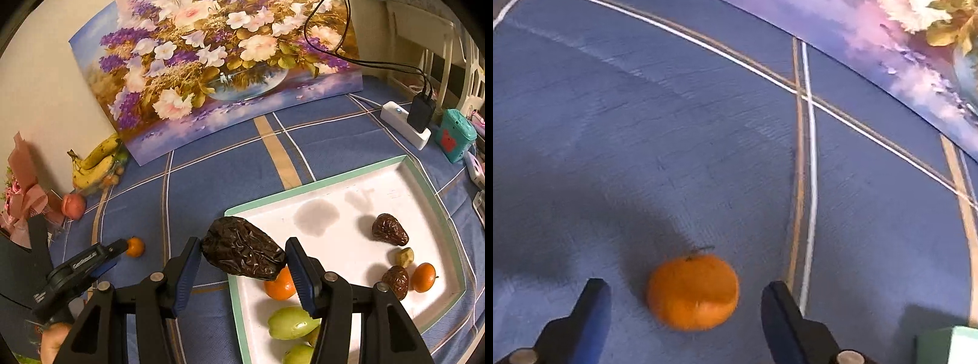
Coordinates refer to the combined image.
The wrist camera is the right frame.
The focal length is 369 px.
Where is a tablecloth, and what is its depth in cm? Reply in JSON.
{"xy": [557, 103], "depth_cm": 16.9}
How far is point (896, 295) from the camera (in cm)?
20.2
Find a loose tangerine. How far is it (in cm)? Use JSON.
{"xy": [693, 291], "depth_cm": 13.0}
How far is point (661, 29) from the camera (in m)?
0.216
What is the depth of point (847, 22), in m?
0.254
